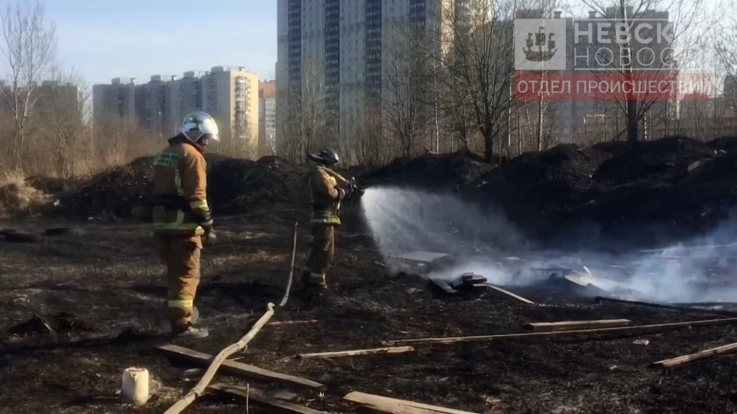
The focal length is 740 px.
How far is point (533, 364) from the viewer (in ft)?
18.7

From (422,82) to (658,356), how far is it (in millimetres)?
22507

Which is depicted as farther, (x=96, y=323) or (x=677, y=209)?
(x=677, y=209)

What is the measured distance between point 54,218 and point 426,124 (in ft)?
48.0

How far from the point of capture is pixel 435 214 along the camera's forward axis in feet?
57.7

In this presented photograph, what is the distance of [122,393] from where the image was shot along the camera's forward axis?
480 centimetres

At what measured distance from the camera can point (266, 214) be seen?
1903 centimetres

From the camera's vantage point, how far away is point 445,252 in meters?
13.5

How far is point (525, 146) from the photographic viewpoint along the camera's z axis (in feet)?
87.2

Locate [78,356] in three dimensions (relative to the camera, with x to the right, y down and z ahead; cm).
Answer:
(-231, 119, 586)

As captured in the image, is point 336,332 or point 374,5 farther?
point 374,5

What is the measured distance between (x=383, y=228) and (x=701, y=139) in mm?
10942

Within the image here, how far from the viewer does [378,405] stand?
14.8ft

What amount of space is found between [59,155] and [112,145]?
3.49m

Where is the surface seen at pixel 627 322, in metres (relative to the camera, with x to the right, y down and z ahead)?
(2.43, 1.09, 6.93)

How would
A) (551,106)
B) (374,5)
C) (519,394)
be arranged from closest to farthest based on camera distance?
(519,394) → (551,106) → (374,5)

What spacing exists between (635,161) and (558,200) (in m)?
2.59

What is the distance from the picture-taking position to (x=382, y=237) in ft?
48.6

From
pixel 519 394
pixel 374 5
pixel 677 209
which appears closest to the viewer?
pixel 519 394

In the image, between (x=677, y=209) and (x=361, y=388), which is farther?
(x=677, y=209)

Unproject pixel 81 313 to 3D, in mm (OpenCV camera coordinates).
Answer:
(-2964, 1104, 7613)

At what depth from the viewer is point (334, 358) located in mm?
5883

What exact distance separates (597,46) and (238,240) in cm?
1398
